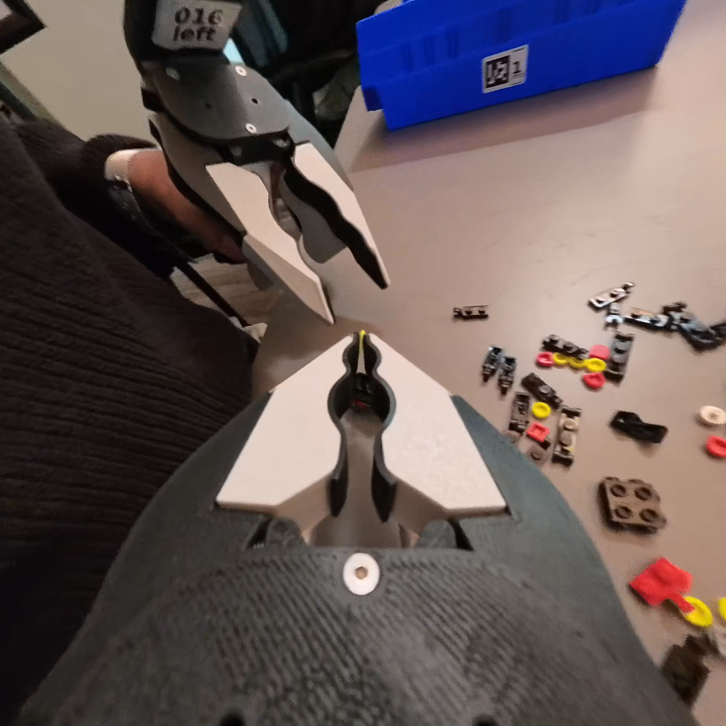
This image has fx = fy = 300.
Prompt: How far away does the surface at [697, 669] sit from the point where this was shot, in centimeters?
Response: 9.8 cm.

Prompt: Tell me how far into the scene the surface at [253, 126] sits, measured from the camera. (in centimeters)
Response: 17.3 cm.

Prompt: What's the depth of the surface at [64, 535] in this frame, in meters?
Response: 0.119 m.

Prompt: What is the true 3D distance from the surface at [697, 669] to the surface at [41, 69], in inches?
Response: 163.9 in.

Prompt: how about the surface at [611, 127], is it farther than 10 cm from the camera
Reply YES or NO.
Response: YES.

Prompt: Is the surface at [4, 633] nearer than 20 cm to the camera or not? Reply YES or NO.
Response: YES.

